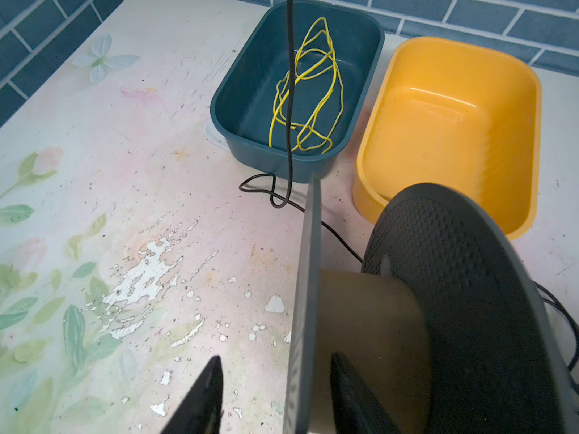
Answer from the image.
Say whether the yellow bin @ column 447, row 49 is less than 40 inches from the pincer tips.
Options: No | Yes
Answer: Yes
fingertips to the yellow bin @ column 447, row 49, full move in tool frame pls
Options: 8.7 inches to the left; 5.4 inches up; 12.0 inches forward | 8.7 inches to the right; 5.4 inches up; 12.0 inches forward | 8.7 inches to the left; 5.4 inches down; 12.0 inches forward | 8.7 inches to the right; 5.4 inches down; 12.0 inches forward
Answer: 8.7 inches to the right; 5.4 inches up; 12.0 inches forward
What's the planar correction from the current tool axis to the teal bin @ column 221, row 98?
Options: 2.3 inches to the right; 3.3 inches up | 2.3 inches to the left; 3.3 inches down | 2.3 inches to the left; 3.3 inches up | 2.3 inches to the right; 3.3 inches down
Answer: 2.3 inches to the left; 3.3 inches up
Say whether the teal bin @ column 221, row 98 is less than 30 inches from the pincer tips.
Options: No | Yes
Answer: Yes
